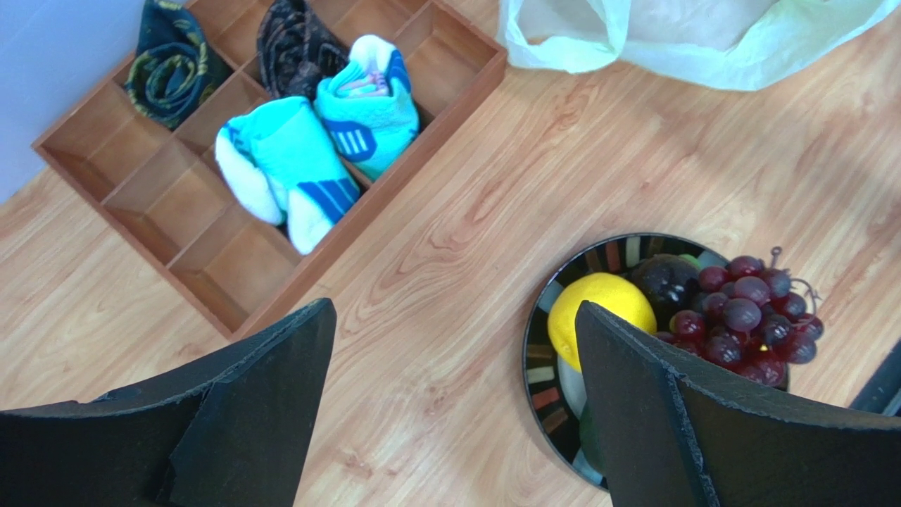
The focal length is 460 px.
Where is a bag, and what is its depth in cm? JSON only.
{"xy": [733, 44], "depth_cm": 44.8}
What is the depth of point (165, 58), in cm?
41.0
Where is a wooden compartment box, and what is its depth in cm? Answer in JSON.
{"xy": [139, 167], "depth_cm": 39.6}
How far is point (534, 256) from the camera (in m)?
0.42
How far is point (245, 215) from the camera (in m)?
0.41
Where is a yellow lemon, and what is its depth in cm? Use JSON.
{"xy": [602, 287], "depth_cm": 35.1}
